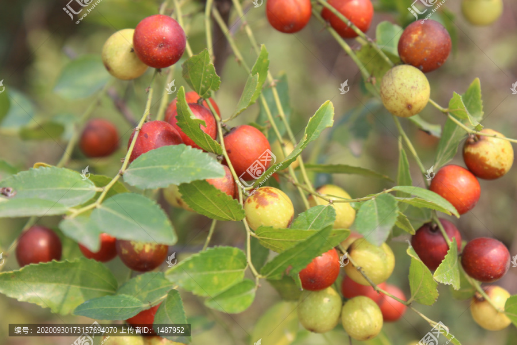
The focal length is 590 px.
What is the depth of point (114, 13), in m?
0.304
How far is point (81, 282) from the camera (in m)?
0.223
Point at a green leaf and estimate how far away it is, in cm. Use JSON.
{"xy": [172, 167], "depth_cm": 18.7}
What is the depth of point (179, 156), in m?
0.188
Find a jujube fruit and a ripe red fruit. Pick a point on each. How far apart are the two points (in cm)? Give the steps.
Jujube fruit: pixel (456, 187), depth ~ 23.0 cm
Ripe red fruit: pixel (247, 150), depth ~ 21.0 cm
Difference across the image ~ 8.2 cm
Depth difference = 23.0 - 21.0 = 2.0 cm
Total distance = sqrt(difference across the image**2 + depth difference**2) = sqrt(8.2**2 + 2.0**2) = 8.4 cm
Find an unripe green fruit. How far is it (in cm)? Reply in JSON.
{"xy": [405, 91], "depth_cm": 22.5}
